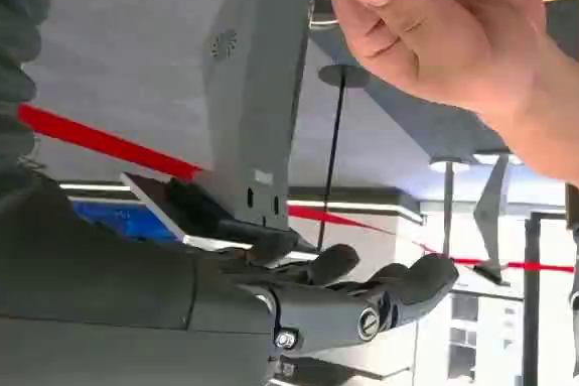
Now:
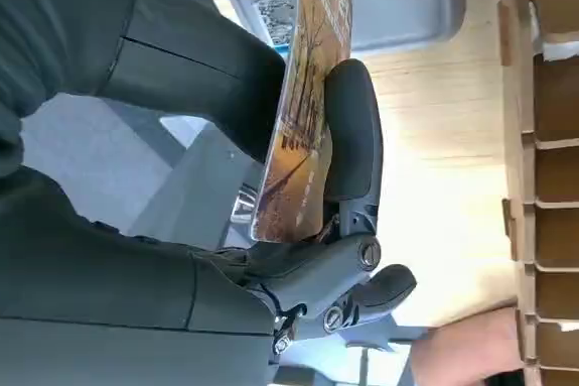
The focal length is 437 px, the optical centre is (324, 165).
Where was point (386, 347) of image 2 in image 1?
[472, 160]
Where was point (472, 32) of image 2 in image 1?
out of view
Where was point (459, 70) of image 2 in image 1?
out of view
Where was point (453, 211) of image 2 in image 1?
out of view
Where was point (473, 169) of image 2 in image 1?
out of view
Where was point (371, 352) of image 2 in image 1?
[456, 167]
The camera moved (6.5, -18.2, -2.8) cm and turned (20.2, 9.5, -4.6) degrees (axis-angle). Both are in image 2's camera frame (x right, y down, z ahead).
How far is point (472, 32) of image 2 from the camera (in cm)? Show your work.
Same point in image 1: out of view, so can't triangulate
Estimated depth ≈ 20.3 cm
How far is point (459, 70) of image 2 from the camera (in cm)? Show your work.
Same point in image 1: out of view, so can't triangulate
Estimated depth ≈ 22.1 cm
